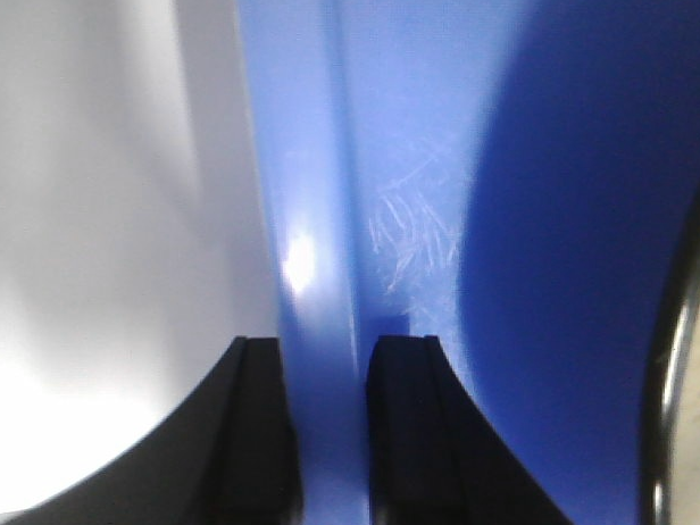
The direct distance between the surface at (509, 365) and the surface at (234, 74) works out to 10.0 cm.
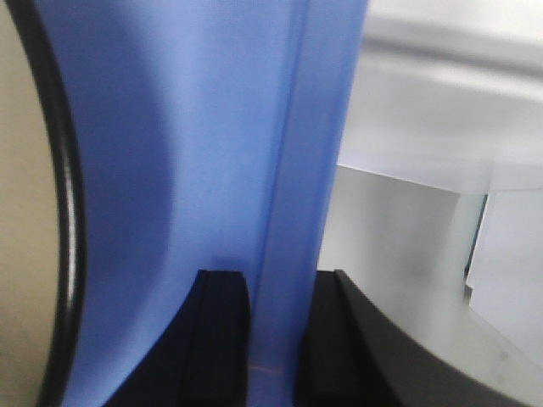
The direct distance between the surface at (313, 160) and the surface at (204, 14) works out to 5.1 cm.
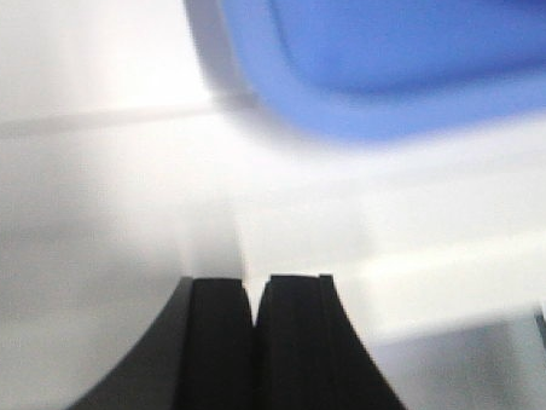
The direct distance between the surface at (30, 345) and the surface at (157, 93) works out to 8.7 cm.
